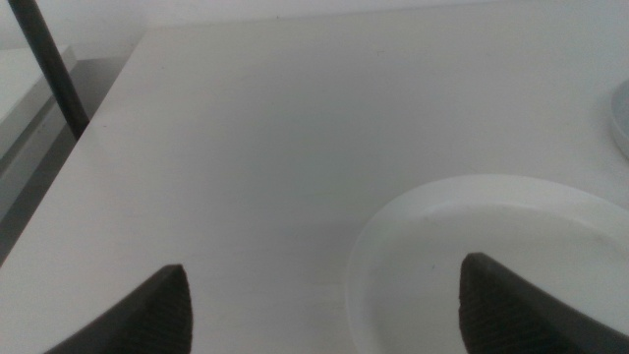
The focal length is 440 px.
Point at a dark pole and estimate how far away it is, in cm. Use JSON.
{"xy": [49, 69], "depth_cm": 37.6}
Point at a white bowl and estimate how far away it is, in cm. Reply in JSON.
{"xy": [491, 246], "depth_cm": 27.7}
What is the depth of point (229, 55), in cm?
51.7
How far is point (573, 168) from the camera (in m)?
0.328
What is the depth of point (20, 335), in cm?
25.0
